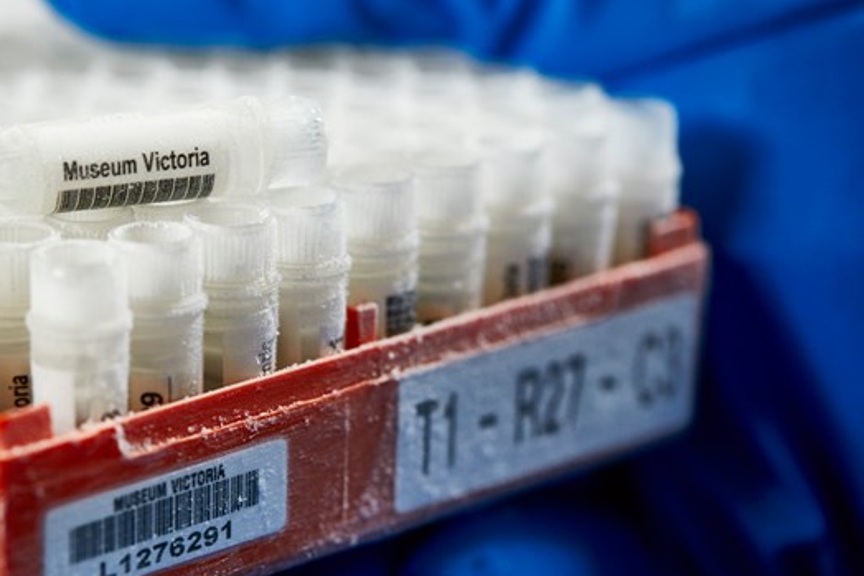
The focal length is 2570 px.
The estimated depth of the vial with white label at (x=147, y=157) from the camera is 0.328 m.
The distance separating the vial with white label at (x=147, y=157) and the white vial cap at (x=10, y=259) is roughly 0.023 m.
